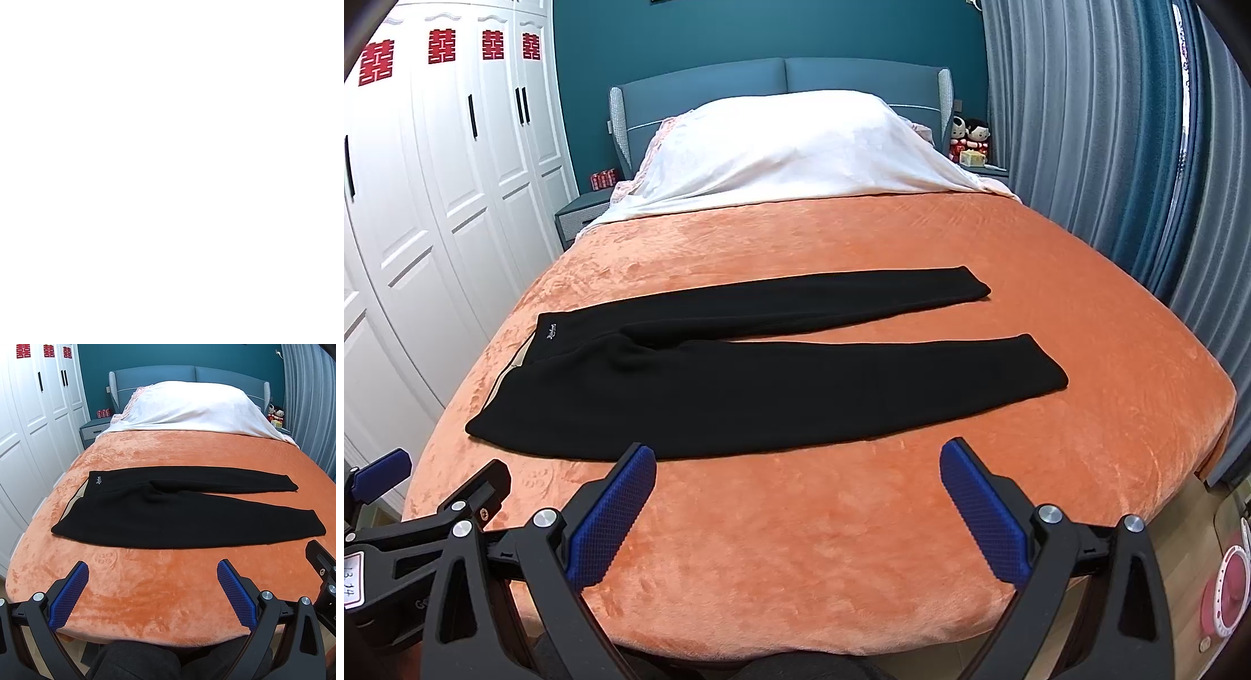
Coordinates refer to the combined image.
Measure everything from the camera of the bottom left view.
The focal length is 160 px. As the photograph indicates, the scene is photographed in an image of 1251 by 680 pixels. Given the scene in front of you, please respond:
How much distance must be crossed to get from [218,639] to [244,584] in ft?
0.803

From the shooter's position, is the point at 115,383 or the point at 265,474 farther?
the point at 115,383

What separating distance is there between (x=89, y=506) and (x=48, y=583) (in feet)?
0.845

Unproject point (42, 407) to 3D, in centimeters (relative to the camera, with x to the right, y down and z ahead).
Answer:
(-106.2, -94.6, 85.4)

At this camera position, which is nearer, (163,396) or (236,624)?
(236,624)

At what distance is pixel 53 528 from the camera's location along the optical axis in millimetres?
385

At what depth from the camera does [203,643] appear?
0.219m

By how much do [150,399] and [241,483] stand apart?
1080mm

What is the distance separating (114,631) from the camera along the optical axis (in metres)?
0.228

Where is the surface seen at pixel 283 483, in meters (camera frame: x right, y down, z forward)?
(0.513, -0.129, 0.567)

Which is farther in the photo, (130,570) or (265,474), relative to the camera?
(265,474)

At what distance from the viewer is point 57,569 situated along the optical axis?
1.010 feet

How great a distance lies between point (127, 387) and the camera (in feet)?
4.474

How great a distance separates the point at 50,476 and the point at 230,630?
1597mm

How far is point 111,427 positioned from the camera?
1182mm

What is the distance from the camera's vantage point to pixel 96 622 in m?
0.235

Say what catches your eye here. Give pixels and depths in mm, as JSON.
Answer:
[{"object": "orange blanket", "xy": [178, 447], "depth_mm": 801}, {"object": "black pants", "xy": [178, 514], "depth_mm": 431}]

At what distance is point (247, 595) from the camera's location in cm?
7.1
